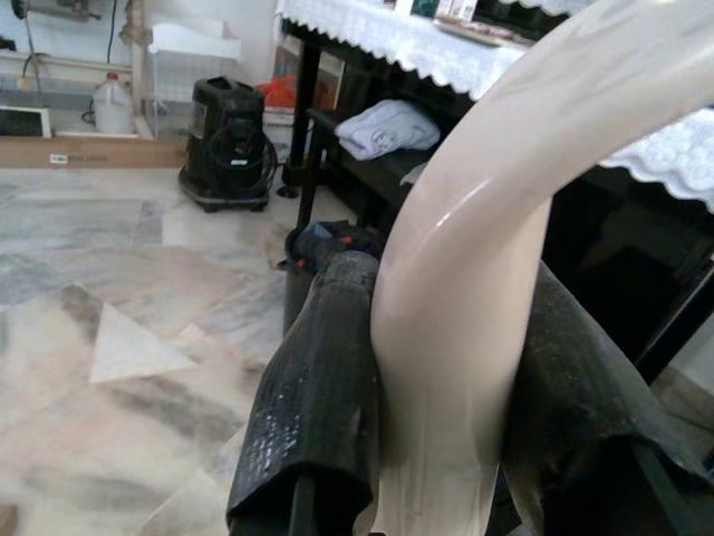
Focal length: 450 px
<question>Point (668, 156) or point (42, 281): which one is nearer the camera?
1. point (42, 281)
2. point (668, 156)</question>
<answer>2</answer>
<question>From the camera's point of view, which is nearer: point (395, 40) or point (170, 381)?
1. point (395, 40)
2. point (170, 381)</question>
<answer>2</answer>
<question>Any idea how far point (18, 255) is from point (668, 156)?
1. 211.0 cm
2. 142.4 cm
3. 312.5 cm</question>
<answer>2</answer>
